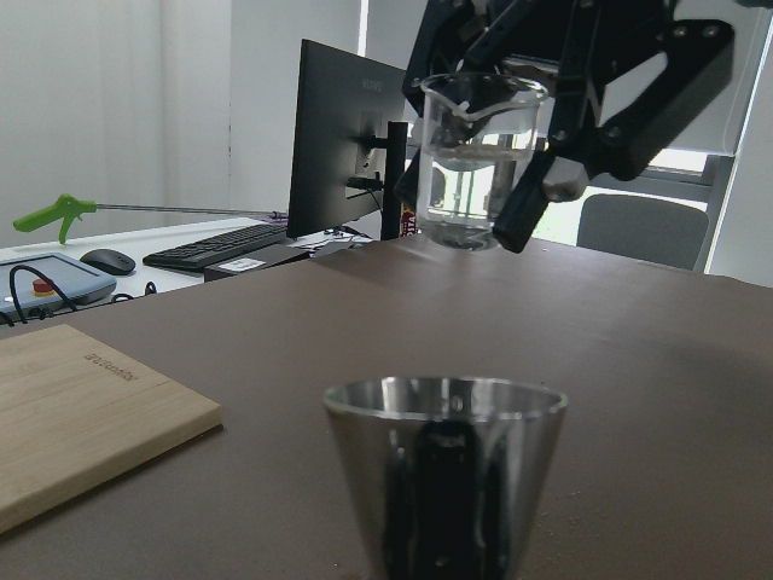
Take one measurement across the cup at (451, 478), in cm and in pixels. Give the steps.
Real size ≈ 5.0 cm
Opposite edges: (347, 478), (542, 478)
Apparent size = 542 - 347 = 195 px
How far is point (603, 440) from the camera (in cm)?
48.6
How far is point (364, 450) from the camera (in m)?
0.130
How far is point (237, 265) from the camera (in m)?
1.007
